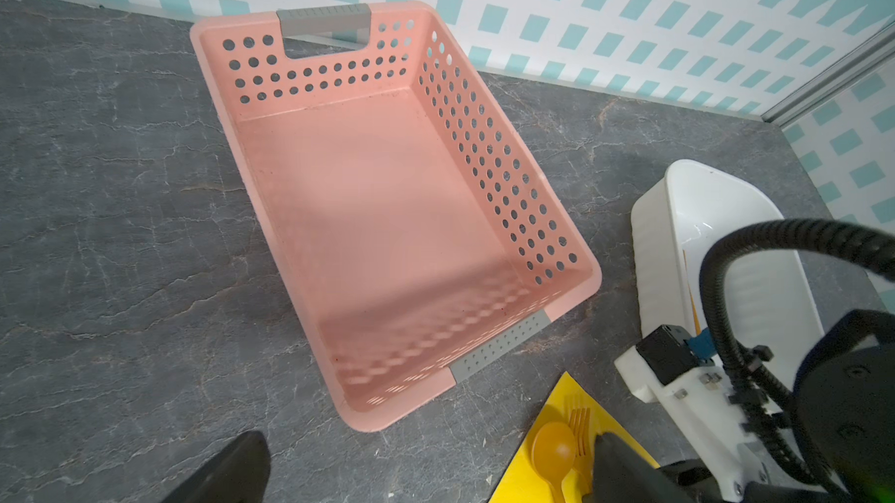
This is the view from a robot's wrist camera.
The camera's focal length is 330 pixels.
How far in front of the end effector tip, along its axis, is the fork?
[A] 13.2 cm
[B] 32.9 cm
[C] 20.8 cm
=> A
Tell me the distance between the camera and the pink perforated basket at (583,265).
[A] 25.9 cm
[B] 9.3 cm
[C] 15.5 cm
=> A
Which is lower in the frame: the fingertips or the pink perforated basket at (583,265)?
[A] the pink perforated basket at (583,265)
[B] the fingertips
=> B
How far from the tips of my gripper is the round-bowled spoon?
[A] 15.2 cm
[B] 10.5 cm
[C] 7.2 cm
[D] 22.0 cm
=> D
